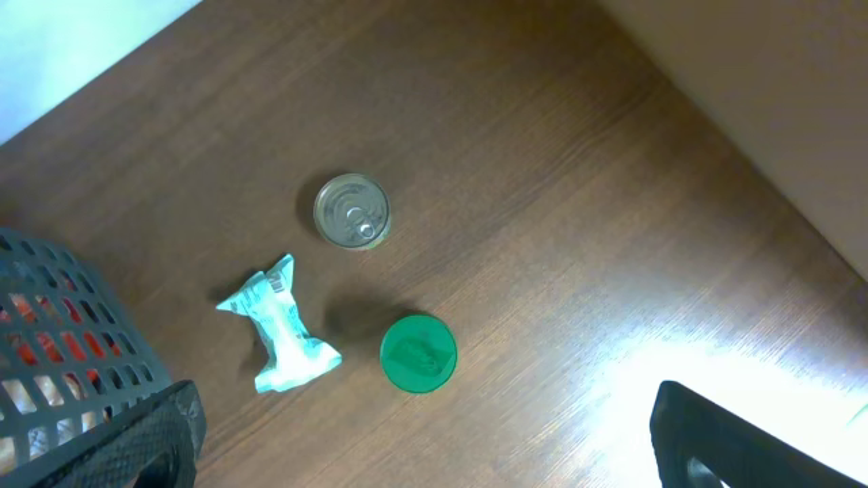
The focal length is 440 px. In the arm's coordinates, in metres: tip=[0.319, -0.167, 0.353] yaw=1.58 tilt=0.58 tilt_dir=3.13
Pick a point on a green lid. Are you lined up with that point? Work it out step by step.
Green lid: at (417, 350)
Spot straight below the gripper: (426, 335)
Gap right in the picture: about -0.007 m
Gap up in the picture: about -0.012 m
Picture right, in the arm's axes = (cos(yaw), sin(yaw)) = (cos(1.58), sin(1.58)) = (-0.009, 1.000)
Picture up, in the arm's axes = (-sin(yaw), cos(yaw)) = (-1.000, -0.009)
Move = gap right * picture right + gap up * picture up = -0.007 * (-0.009, 1.000) + (-0.012) * (-1.000, -0.009) = (0.012, -0.007) m
Target = tip + move = (0.319, -0.167) + (0.012, -0.007) = (0.331, -0.174) m
Distance to move = sqrt(0.012^2 + (-0.007)^2) = 0.014 m
Lined up (within 0.02 m)? 0.014 < 0.02, so yes
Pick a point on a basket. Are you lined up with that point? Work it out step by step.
Basket: at (83, 370)
Spot straight below the gripper: (426, 335)
Gap right in the picture: about -0.258 m
Gap up in the picture: about -0.027 m
Picture right, in the arm's axes = (cos(yaw), sin(yaw)) = (cos(1.58), sin(1.58)) = (-0.009, 1.000)
Picture up, in the arm's axes = (-sin(yaw), cos(yaw)) = (-1.000, -0.009)
Move = gap right * picture right + gap up * picture up = -0.258 * (-0.009, 1.000) + (-0.027) * (-1.000, -0.009) = (0.029, -0.258) m
Target = tip + move = (0.319, -0.167) + (0.029, -0.258) = (0.348, -0.425) m
Distance to move = sqrt(0.029^2 + (-0.258)^2) = 0.260 m
Lined up (within 0.02 m)? 0.260 >= 0.02, so no
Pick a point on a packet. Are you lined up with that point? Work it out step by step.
Packet: at (303, 358)
Spot straight below the gripper: (426, 335)
Gap right in the picture: about -0.115 m
Gap up in the picture: about -0.024 m
Picture right, in the arm's axes = (cos(yaw), sin(yaw)) = (cos(1.58), sin(1.58)) = (-0.009, 1.000)
Picture up, in the arm's axes = (-sin(yaw), cos(yaw)) = (-1.000, -0.009)
Move = gap right * picture right + gap up * picture up = -0.115 * (-0.009, 1.000) + (-0.024) * (-1.000, -0.009) = (0.025, -0.115) m
Target = tip + move = (0.319, -0.167) + (0.025, -0.115) = (0.344, -0.282) m
Distance to move = sqrt(0.025^2 + (-0.115)^2) = 0.118 m
Lined up (within 0.02 m)? 0.118 >= 0.02, so no
